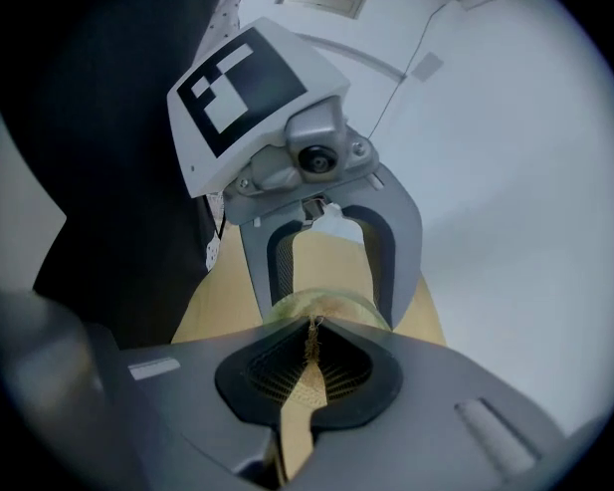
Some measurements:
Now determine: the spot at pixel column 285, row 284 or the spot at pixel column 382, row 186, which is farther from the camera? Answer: spot at pixel column 285, row 284
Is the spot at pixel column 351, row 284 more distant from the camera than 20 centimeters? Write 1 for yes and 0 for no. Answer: 1
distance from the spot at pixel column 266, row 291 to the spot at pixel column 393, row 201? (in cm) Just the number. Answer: 12.2
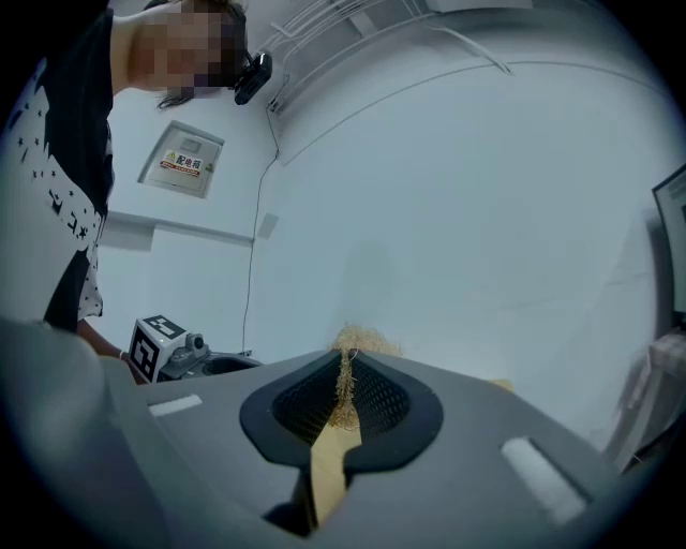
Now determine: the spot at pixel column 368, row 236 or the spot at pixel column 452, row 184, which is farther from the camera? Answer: spot at pixel column 368, row 236
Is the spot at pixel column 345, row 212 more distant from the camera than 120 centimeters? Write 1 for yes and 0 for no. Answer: 0
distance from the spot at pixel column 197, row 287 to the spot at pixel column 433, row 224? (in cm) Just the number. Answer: 129.2
